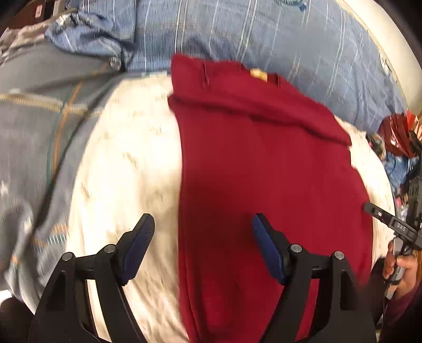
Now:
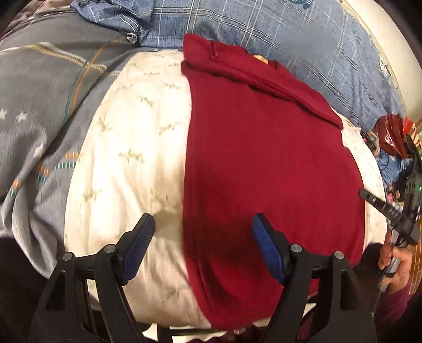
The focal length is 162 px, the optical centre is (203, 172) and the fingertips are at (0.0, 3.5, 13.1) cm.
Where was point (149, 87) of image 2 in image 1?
[133, 134]
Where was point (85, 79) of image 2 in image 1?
[64, 127]
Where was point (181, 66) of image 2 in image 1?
[168, 101]
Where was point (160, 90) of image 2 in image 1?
[145, 138]
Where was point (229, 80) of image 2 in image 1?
[226, 113]
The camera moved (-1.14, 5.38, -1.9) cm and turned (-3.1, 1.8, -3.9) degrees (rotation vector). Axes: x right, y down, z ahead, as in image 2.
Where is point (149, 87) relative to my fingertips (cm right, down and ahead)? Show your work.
Same point in image 1: (133, 134)
Lens distortion: too large to triangulate
Depth ≈ 18.2 cm
Right of the camera ≈ -6.9 cm
Down from the camera ≈ -11.0 cm
From the fingertips = (right, down, depth) - fingertips = (-6.9, -11.0, 18.2) - (0.0, 3.5, 13.1) = (-6.9, -14.5, 5.1) cm
Between the fingers? no
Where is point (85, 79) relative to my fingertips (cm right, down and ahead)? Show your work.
Same point in image 1: (64, 127)
Lens distortion: large, but it has little effect on this depth
Without the rotation = (64, 127) rotated by (3.1, -1.8, 3.9) degrees = (56, 106)
Parallax in x = 56 - 85 = -29 px
Pixels from centre = 56 - 203 = -147 px
Depth = (focal length × move right - pixels from centre × move ahead) / parallax = (162 × (-1.14) - (-147) × (-1.9)) / (-29) = (-184.68 - 279.3) / (-29) = -463.98 / (-29) = 16.0 cm
Right of the camera ≈ -17.2 cm
Down from the camera ≈ -13.6 cm
From the fingertips = (right, down, depth) - fingertips = (-17.2, -13.6, 16.0) - (0.0, 3.5, 13.1) = (-17.2, -17.1, 2.9) cm
Between the fingers? no
